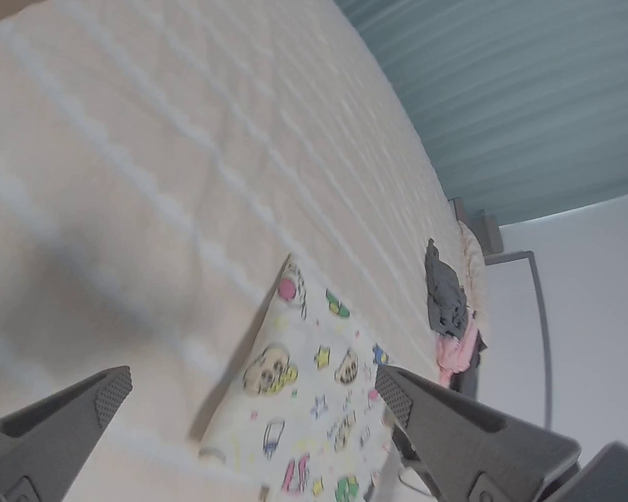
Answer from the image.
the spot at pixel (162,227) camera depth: 7 in.
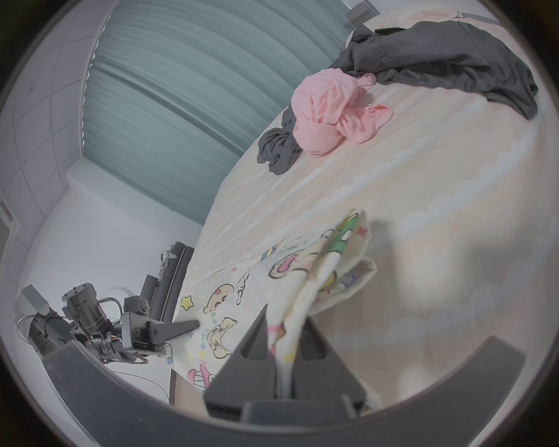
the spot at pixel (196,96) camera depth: 41 in.
